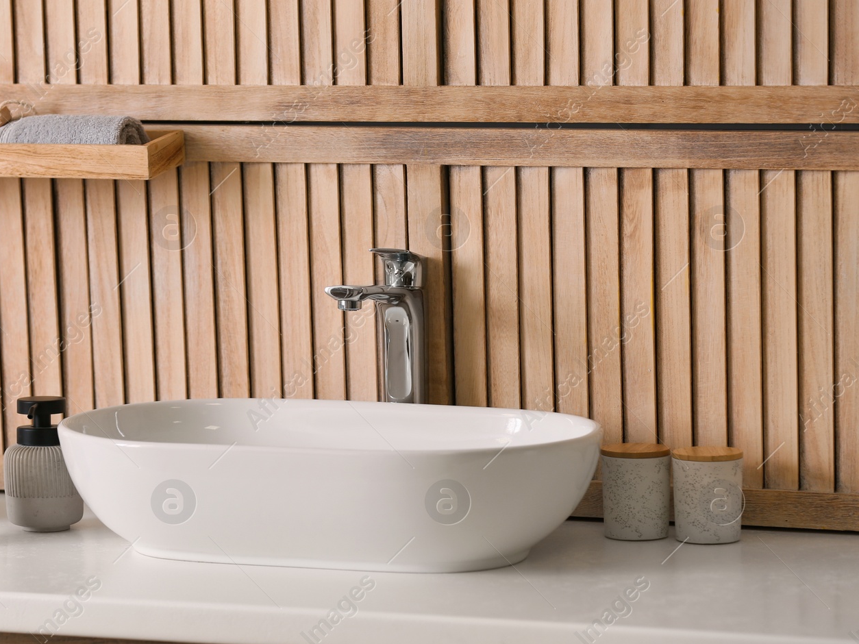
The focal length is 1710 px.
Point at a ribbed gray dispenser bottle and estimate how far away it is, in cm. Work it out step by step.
Pixel: (40, 471)
Edges: (35, 396), (44, 531)
Apparent size = √((44 − 35)² + (531 − 396)²) = 135 px
Real size ≈ 15.3 cm
Depth = focal length × real size ÷ apparent size = 1710 × 15.3 ÷ 135 = 193.8 cm
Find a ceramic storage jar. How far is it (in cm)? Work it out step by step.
Pixel: (636, 491)
Edges: (633, 444), (637, 539)
Apparent size = √((637 − 633)² + (539 − 444)²) = 95 px
Real size ≈ 10.3 cm
Depth = focal length × real size ÷ apparent size = 1710 × 10.3 ÷ 95 = 185.4 cm
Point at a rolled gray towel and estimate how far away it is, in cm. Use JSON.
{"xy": [72, 131], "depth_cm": 192.0}
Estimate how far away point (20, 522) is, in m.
1.925
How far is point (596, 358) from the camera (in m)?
1.943
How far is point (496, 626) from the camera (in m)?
1.586
